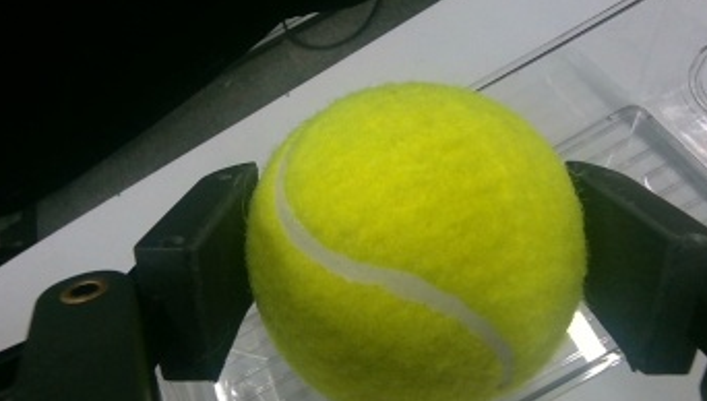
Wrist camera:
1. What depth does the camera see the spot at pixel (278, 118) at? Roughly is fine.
29 centimeters.
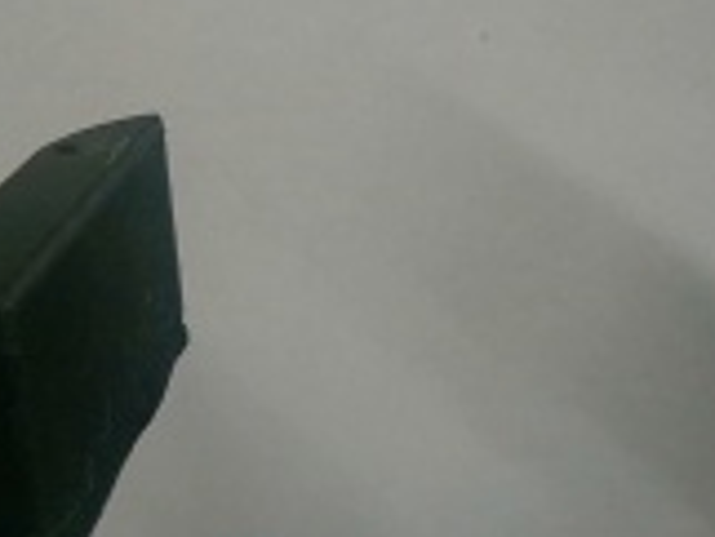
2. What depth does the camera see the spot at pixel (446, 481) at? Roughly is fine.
13 centimeters.
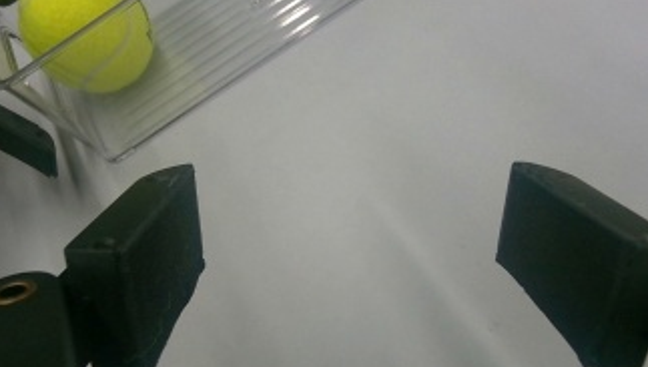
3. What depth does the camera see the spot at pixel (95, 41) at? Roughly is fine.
22 centimeters.
